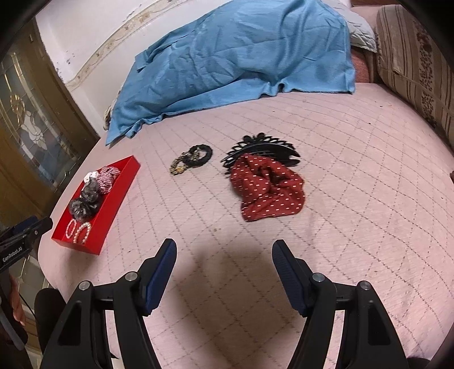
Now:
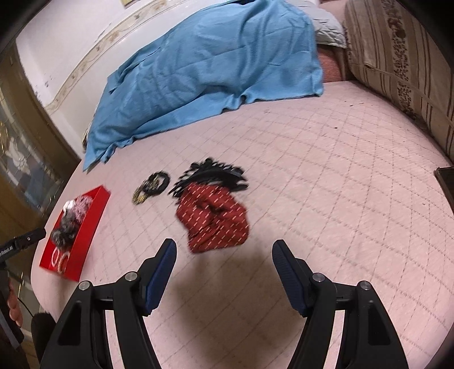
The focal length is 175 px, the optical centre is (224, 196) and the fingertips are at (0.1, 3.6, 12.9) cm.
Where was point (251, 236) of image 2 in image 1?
[306, 206]
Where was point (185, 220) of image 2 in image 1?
[246, 185]
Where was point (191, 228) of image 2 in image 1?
[249, 195]
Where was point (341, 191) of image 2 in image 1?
[378, 176]
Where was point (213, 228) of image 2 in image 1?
[273, 195]
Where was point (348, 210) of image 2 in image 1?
[385, 192]
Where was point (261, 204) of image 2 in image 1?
[311, 179]
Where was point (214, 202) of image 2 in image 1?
[276, 170]
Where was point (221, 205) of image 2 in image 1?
[283, 174]
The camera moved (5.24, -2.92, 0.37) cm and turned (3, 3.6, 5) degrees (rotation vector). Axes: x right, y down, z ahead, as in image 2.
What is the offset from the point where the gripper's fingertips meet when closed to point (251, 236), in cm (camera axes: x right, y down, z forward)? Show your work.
Same point in image 1: (306, 206)
Lens distortion: too large to triangulate
Estimated depth ≈ 18.3 cm
Right of the camera = (x - centre x) × depth / focal length = (251 - 224) × 18.3 / 175 = 2.8 cm
Down from the camera = (y - centre y) × depth / focal length = (236 - 196) × 18.3 / 175 = 4.2 cm
From the fingertips = (right, down, depth) - fingertips = (2.8, 4.2, 18.3) - (0.1, 3.6, 12.9) = (2.7, 0.6, 5.4) cm
Between the fingers? no
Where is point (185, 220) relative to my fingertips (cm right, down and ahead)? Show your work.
Same point in image 1: (246, 185)
Lens distortion: small
With the camera's turn undone = (246, 185) rotated by (-3, -3.6, -5) degrees = (234, 193)
Parallax in x = 234 - 185 = 49 px
Pixels from centre = 234 - 224 = 10 px
Depth = (focal length × move right - pixels from centre × move ahead) / parallax = (175 × 5.24 - 10 × 0.37) / 49 = (917 - 3.7) / 49 = 913.3 / 49 = 18.6 cm
Right of the camera = (x - centre x) × depth / focal length = (185 - 224) × 18.6 / 175 = -4.1 cm
Down from the camera = (y - centre y) × depth / focal length = (220 - 196) × 18.6 / 175 = 2.6 cm
From the fingertips = (right, down, depth) - fingertips = (-4.1, 2.6, 18.6) - (0.1, 3.6, 12.9) = (-4.2, -1.0, 5.7) cm
Between the fingers? no
